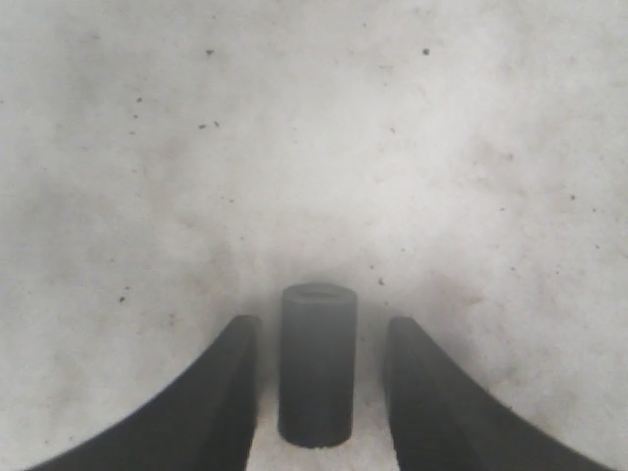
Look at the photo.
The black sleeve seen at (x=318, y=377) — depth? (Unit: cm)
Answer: 11.2
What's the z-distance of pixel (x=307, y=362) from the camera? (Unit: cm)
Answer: 11.2
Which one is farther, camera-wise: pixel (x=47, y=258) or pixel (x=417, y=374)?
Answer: pixel (x=47, y=258)
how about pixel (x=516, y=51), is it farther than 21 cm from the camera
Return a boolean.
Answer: false
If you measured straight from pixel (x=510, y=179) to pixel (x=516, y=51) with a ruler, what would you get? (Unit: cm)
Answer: 3.1
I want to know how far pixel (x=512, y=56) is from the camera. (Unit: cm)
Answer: 11.9
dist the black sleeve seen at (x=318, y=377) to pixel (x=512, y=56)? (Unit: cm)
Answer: 9.0
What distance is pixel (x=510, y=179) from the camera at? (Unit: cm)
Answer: 12.1
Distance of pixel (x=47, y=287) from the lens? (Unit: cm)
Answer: 13.0
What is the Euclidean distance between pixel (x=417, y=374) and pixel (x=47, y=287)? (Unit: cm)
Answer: 9.9
